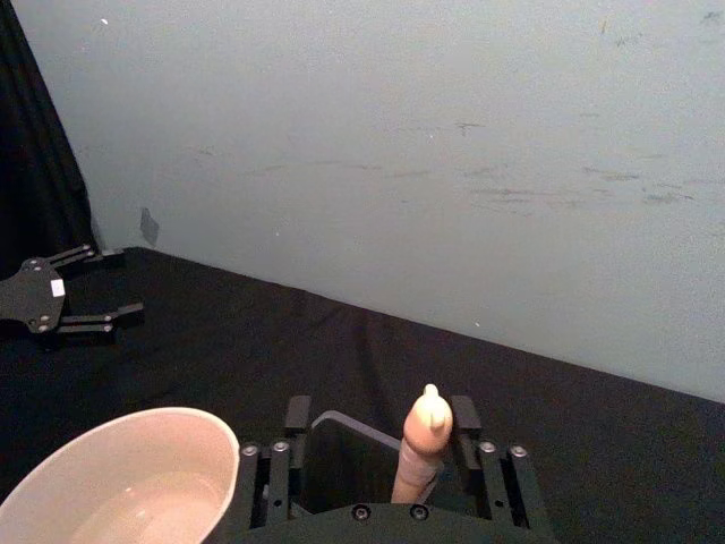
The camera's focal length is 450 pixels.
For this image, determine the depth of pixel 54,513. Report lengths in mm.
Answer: 265
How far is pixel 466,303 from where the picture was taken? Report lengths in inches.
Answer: 18.9
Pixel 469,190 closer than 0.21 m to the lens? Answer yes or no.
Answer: No.
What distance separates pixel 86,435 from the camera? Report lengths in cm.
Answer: 28.8
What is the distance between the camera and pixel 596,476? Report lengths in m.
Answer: 0.311
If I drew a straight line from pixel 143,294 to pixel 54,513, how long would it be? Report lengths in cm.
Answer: 43.2
